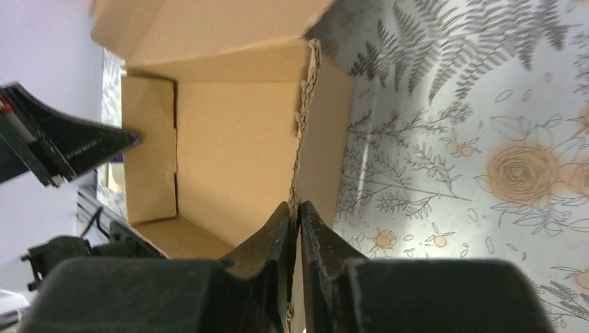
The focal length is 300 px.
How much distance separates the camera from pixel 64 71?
0.648 metres

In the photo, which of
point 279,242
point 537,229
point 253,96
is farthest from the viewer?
point 253,96

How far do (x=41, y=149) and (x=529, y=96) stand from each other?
1.367 ft

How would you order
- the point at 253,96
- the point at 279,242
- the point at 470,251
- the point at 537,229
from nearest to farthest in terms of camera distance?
1. the point at 279,242
2. the point at 537,229
3. the point at 470,251
4. the point at 253,96

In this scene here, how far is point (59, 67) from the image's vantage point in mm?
639

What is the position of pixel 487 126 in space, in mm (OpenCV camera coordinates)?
(142, -32, 223)

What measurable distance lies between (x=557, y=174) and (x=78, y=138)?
1.378 feet

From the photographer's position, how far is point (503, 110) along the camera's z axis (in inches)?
8.52

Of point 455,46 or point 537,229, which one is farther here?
point 455,46

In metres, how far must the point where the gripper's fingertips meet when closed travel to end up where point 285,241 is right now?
0.054

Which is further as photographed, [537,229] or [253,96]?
[253,96]

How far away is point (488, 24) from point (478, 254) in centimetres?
17.3

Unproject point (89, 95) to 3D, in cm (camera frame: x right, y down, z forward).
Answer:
(-47.1, -16.9, 67.5)

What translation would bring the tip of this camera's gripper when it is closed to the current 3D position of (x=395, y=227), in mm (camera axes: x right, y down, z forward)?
(88, 33, 118)

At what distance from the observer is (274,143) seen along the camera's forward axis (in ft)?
0.939

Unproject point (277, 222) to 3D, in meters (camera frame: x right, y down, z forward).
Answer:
(-0.007, 0.019, 0.110)

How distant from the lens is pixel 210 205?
360mm

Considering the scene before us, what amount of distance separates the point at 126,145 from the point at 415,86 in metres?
0.313

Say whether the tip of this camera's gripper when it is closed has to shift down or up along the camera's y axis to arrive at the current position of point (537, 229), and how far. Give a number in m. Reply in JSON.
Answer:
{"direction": "down", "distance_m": 0.024}

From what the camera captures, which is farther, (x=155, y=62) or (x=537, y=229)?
(x=155, y=62)

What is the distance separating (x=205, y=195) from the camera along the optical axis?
0.365 metres

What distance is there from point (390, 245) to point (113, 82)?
60.9 cm

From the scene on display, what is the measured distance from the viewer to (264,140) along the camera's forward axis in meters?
0.294

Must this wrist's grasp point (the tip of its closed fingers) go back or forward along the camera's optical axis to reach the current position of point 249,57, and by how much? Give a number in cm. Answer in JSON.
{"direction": "forward", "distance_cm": 8.1}

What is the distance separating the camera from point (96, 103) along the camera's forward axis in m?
0.652

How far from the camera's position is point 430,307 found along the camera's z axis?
3.0cm

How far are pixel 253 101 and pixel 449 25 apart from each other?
0.181 meters
